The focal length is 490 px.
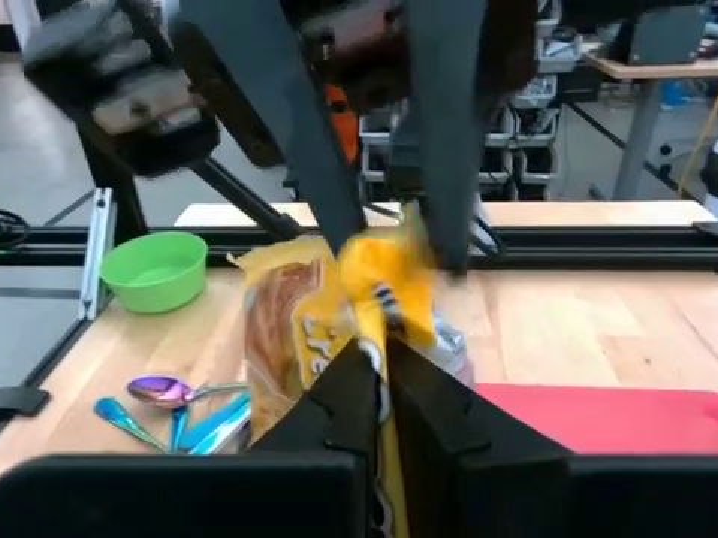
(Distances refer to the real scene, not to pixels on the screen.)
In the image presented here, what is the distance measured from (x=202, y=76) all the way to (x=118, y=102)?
3.7cm

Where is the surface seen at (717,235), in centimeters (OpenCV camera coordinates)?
(41.1, -3.9, 58.5)

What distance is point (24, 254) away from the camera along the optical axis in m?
0.614

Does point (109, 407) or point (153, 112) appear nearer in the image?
point (153, 112)

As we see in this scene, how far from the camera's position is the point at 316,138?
0.358ft

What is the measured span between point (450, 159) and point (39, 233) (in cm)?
72.1

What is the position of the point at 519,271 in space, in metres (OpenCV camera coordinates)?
(0.183, 0.003, 0.570)

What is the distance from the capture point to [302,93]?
0.111m

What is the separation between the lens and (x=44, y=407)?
403mm

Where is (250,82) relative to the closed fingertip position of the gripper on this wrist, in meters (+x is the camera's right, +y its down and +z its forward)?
(-0.029, -0.064, 0.004)

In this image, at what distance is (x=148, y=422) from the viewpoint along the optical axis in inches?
15.32

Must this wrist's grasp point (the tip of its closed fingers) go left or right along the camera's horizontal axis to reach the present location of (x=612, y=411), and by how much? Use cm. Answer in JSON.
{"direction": "right", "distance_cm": 16.3}

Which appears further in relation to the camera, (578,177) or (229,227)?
(578,177)

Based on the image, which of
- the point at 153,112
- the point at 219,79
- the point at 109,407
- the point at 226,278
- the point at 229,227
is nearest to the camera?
the point at 219,79

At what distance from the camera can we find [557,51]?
1.935 metres

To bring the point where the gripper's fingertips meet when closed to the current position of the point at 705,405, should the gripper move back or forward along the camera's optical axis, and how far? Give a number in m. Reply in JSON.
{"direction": "forward", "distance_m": 0.210}

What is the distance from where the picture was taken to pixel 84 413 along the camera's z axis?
39.8 centimetres

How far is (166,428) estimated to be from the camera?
0.383 m

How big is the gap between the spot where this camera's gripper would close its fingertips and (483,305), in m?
0.425

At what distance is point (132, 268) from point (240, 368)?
209 mm

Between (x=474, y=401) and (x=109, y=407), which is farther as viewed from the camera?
(x=109, y=407)

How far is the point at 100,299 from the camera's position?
52.4 centimetres

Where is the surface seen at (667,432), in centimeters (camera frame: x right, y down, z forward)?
(20.3, 10.8, 33.2)

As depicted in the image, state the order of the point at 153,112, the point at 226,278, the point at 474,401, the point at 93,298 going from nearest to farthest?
the point at 474,401 → the point at 153,112 → the point at 93,298 → the point at 226,278

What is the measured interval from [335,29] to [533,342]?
0.394 meters

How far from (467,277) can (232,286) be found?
27.2 centimetres
